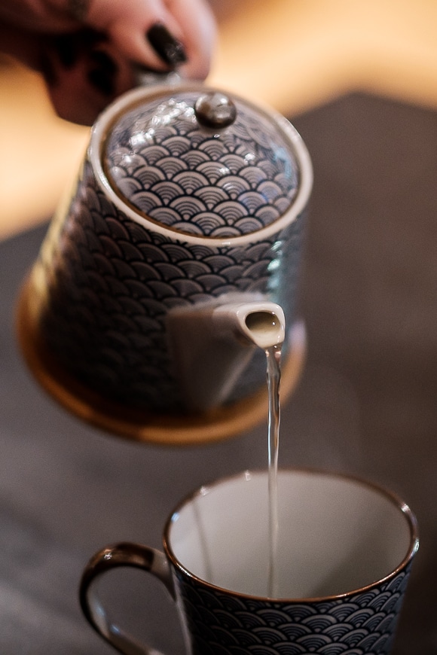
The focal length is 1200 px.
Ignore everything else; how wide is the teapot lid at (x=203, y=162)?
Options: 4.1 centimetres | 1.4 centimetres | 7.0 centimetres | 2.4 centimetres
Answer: 7.0 centimetres
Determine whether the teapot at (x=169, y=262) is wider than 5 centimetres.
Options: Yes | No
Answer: Yes
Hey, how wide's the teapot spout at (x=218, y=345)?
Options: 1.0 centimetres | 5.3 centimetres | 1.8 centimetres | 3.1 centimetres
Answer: 3.1 centimetres
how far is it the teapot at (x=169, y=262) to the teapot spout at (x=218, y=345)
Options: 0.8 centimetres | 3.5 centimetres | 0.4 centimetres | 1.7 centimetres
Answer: 3.5 centimetres
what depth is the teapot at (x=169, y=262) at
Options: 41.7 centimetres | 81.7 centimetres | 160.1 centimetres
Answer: 41.7 centimetres
